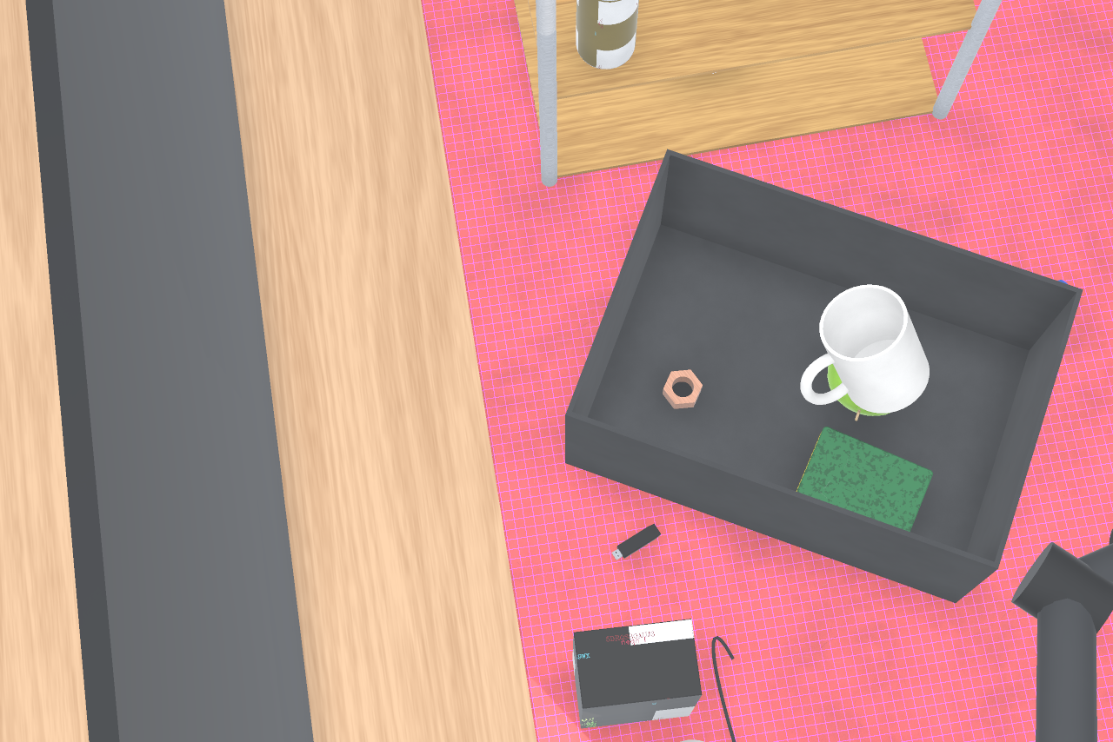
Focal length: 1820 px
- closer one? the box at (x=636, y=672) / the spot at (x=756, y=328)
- The box at (x=636, y=672).
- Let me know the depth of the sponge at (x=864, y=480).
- 1.66 m.
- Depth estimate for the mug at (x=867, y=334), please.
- 1.63 m.
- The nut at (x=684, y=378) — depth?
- 1.71 m.
